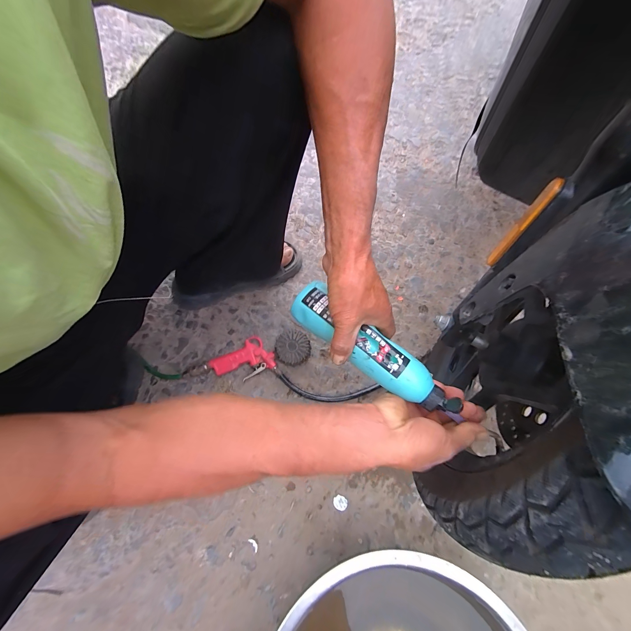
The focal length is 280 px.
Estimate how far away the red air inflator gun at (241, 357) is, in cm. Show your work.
Edge pixels: (207, 364), (274, 355)
Real span ≈ 13.4 cm
Span in pixels = √((274 - 207)² + (364 - 355)²) = 68 px
Distance = focal length × real span / span in pixels = 280 × 13.4 / 68 = 55.2 cm
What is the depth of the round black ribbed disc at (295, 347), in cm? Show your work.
Edge pixels: (292, 329), (292, 366)
Real span ≈ 7.5 cm
Span in pixels = 366 - 329 = 37 px
Distance = focal length × real span / span in pixels = 280 × 7.5 / 37 = 56.8 cm
